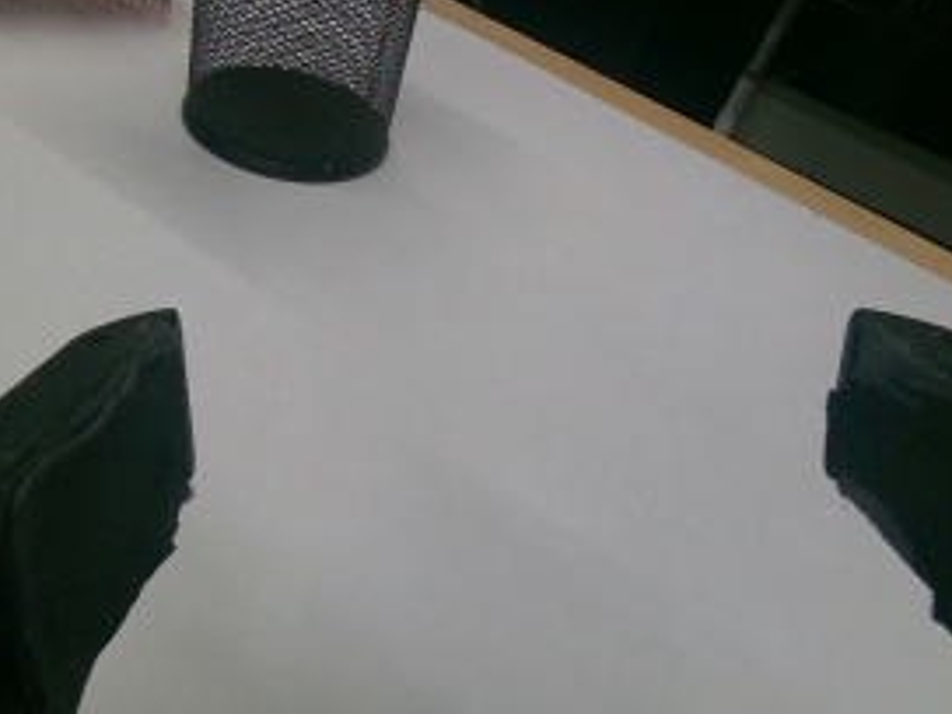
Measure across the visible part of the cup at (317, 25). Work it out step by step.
True span: about 7.6 cm
Edges: (194, 15), (410, 33)
Span in pixels = sqrt((410 - 194)^2 + (33 - 15)^2) = 217 px
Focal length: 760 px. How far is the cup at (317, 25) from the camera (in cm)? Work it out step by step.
Depth = focal length * true span / span in pixels = 760 * 7.6 / 217 = 26.6 cm
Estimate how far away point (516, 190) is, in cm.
32.6
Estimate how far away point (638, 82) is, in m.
1.704
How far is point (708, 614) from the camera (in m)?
0.187
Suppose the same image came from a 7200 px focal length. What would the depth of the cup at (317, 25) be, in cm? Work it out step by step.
Depth = focal length * true span / span in pixels = 7200 * 7.6 / 217 = 252.2 cm
